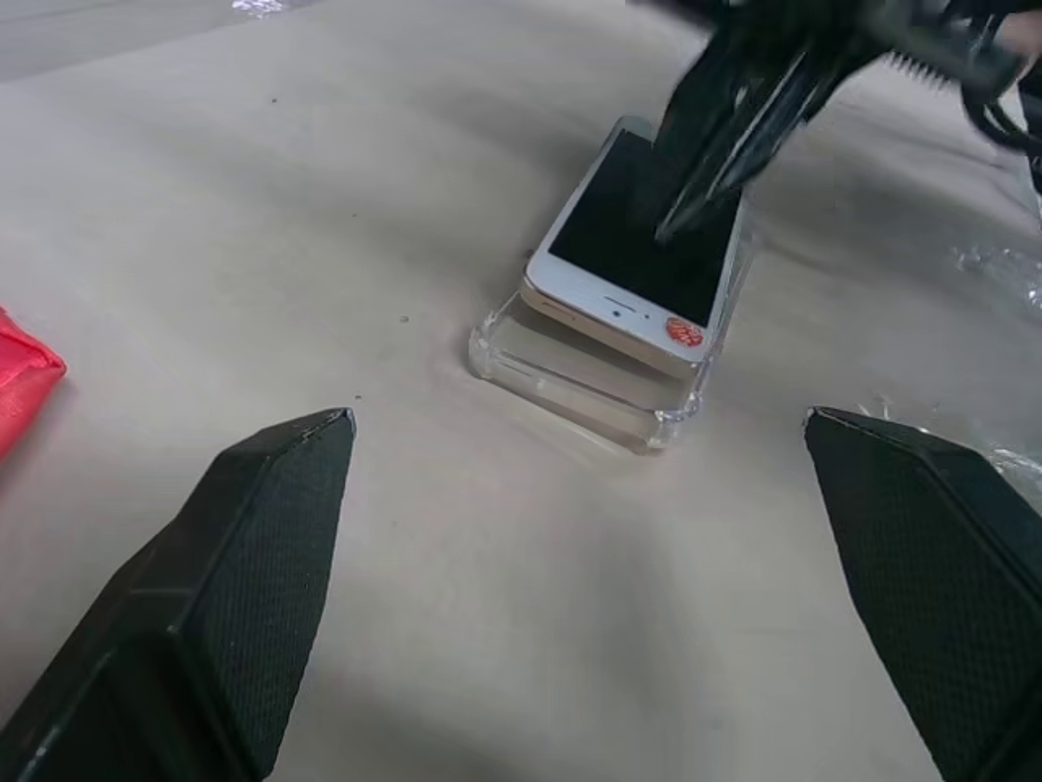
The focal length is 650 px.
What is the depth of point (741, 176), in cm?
17.3
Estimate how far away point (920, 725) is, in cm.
7.1
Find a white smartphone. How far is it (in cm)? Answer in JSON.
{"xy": [642, 297], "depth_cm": 17.2}
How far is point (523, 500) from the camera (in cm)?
13.4
